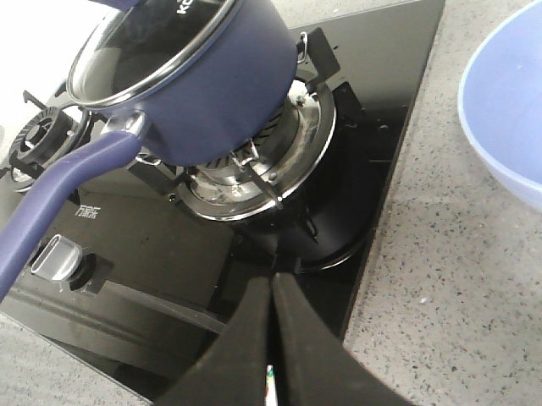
<question>When you look at this photo, can you tell me which of the two, the point at 495,111 or the point at 91,207, is positioned farther away from the camera that took it?
A) the point at 495,111 B) the point at 91,207</question>
<answer>B) the point at 91,207</answer>
<question>Could you figure out which of the point at 326,179 and the point at 254,288 is farther away?
A) the point at 254,288 B) the point at 326,179</question>
<answer>B) the point at 326,179</answer>
<question>Tell me the distance from the camera to the point at 286,386.
A) 271 millimeters B) 144 millimeters C) 513 millimeters D) 76 millimeters</question>
<answer>D) 76 millimeters</answer>
<question>Is the point at 313,40 more than 900 millimeters from where the picture was taken?
A) No B) Yes</question>
<answer>A) No</answer>
